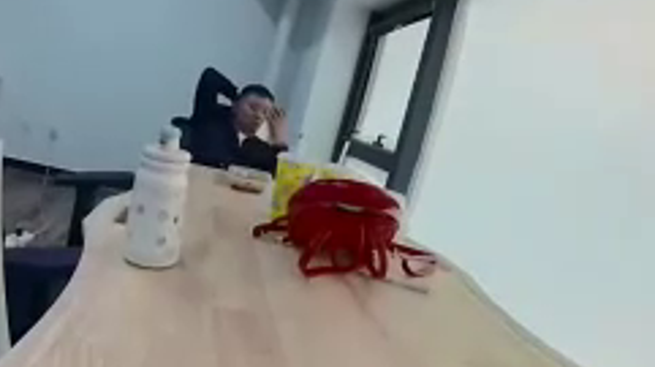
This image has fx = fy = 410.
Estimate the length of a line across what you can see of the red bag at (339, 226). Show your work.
True span ≈ 27.4 cm
Edges: (262, 224), (398, 229)
Span in the image = √((398 − 262)² + (229 − 224)²) = 136 px
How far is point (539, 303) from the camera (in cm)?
108.7
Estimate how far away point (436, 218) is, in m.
1.67
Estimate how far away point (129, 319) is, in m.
0.40
